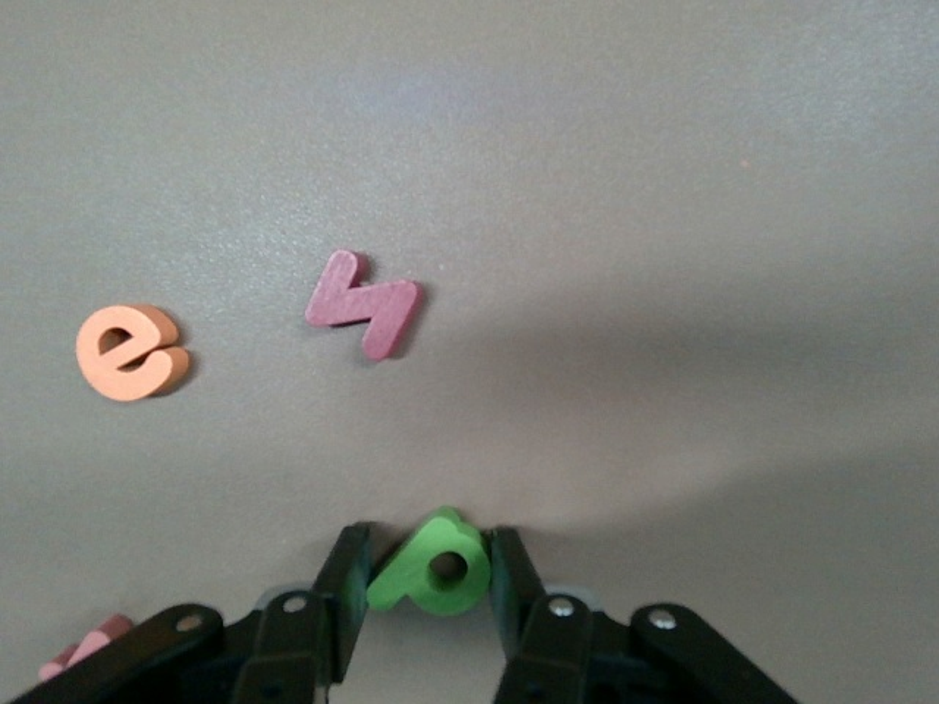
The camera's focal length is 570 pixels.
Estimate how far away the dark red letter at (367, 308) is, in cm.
14.7
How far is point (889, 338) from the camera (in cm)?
14.2
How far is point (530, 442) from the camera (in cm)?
15.2
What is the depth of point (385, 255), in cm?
14.9
